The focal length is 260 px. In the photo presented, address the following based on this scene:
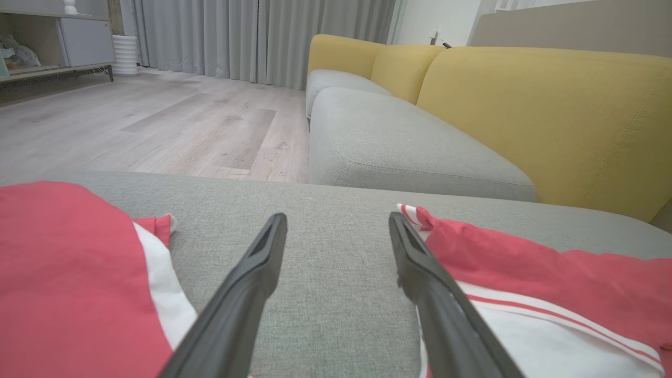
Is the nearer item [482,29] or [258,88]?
[482,29]

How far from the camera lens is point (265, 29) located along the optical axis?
9.568ft

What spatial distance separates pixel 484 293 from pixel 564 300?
0.190ft

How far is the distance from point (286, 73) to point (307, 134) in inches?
74.73

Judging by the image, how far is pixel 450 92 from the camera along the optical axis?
3.862 ft

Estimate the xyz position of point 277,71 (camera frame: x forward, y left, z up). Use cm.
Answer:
(314.7, 72.4, 160.1)

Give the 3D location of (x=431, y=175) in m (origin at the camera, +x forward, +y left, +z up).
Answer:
(0.586, -0.216, 0.058)

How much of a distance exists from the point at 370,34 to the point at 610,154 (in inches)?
124.52

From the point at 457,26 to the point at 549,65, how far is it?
1.236 metres

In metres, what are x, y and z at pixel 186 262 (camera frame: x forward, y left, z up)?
(0.193, 0.114, -0.046)

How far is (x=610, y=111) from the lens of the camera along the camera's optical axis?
549mm

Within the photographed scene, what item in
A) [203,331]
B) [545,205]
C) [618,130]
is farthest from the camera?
[618,130]

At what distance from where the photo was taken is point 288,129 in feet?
5.758

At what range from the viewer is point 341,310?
0.176m

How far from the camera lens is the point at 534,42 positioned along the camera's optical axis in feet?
3.650

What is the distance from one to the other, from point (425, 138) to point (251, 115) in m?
1.549

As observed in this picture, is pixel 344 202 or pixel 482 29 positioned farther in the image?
pixel 482 29

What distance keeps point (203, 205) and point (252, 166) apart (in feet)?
3.204

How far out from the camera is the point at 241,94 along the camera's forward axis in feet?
8.078

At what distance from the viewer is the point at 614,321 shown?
16.8 centimetres

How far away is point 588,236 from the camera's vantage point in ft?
1.102

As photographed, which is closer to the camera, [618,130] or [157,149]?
[618,130]

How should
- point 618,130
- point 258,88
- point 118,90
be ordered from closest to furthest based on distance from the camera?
point 618,130 → point 118,90 → point 258,88
